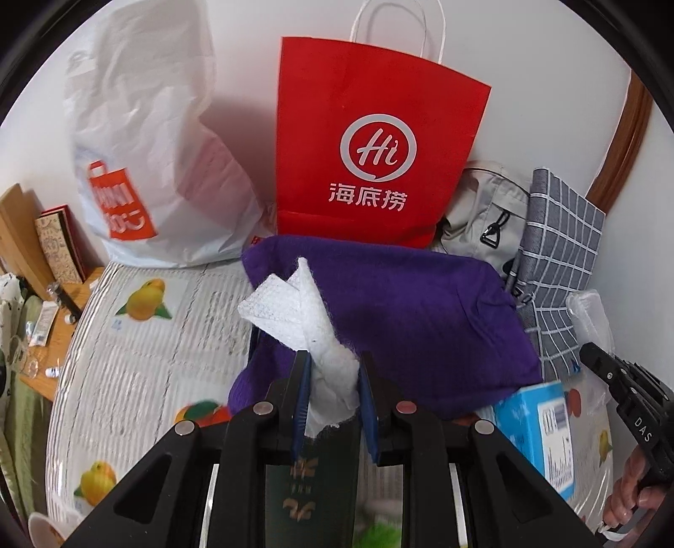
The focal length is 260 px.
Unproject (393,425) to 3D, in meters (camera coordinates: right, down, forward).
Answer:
(0.019, 0.041, 0.070)

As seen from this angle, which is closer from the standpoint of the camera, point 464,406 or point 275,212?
point 464,406

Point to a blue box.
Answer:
(543, 430)

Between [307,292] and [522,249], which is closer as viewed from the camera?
[307,292]

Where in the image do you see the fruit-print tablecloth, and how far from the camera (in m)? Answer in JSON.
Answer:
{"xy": [147, 337], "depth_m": 0.240}

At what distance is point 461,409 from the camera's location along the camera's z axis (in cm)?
21.8

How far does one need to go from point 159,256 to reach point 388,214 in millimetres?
296

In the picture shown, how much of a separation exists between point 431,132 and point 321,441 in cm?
31.2

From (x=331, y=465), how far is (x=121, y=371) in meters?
0.246

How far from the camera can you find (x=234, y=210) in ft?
0.924

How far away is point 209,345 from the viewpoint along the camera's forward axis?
9.94 inches

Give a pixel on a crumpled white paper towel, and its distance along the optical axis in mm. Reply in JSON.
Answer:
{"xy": [303, 321], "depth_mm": 132}

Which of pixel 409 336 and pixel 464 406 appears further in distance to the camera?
pixel 409 336

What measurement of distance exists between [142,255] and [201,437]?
303mm

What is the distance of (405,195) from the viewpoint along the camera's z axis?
298mm

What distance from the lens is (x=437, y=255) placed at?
342mm

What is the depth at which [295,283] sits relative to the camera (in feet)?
0.476

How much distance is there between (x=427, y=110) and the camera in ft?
0.690

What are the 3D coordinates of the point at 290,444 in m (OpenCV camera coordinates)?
(-0.012, 0.043, 0.063)

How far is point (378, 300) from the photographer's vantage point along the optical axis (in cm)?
31.6

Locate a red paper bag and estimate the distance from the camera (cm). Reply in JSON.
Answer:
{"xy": [378, 152], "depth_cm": 25.4}

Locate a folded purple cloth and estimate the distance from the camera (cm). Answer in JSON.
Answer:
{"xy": [421, 321], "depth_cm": 30.7}

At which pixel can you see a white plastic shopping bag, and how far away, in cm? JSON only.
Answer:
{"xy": [147, 169], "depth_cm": 16.4}
